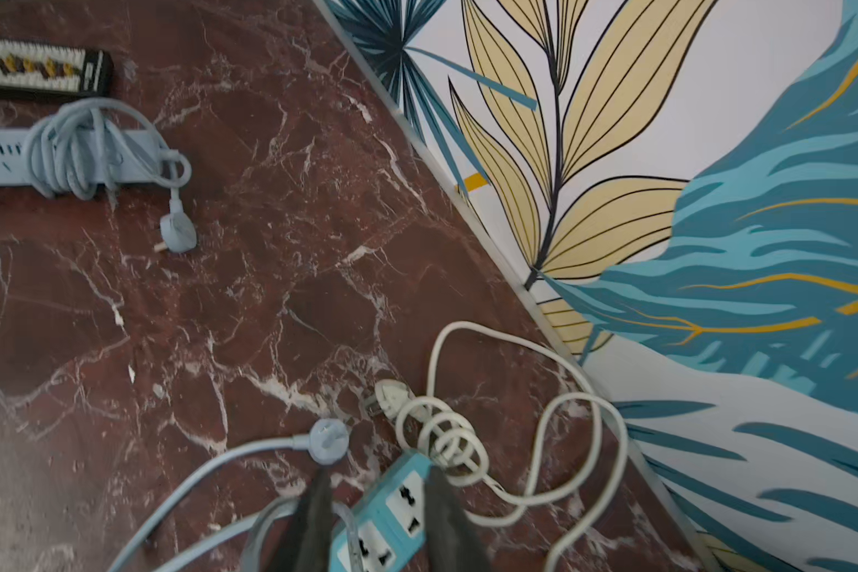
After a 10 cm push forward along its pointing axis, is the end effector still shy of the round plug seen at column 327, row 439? Yes
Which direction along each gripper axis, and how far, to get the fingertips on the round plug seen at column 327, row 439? Shift 4.6 cm to the left, 18.5 cm down and 17.3 cm forward.
